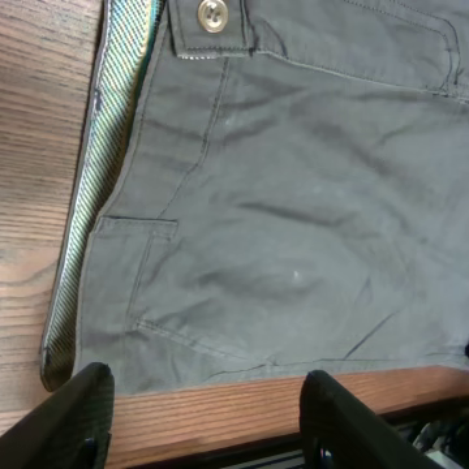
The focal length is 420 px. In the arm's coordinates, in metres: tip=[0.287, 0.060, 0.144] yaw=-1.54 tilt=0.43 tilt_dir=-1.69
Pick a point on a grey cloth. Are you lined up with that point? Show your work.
Grey cloth: at (366, 160)
Where the gripper would land: (85, 163)
Offset right in the image ≈ 0.195 m
Offset up in the image ≈ -0.026 m
Image right, in the arm's axes = (cos(yaw), sin(yaw)) = (cos(-1.54), sin(-1.54)) = (0.031, -1.000)
Image up, in the arm's axes = (-sin(yaw), cos(yaw)) = (1.000, 0.031)
Move = offset right × image right + offset up × image up = 0.195 × (0.031, -1.000) + (-0.026) × (1.000, 0.031) = (-0.020, -0.196) m
Goal = tip + move = (0.287, 0.060) + (-0.020, -0.196) = (0.267, -0.136) m
Distance to move = √((-0.020)² + (-0.196)²) = 0.197 m
Lined up (within 0.02 m)? 0.197 ≥ 0.02, so no
